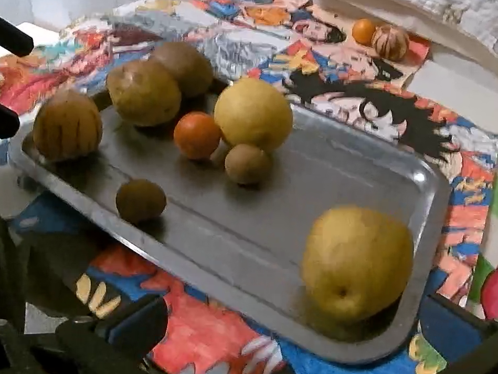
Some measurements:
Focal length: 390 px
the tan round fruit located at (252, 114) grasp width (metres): 0.057
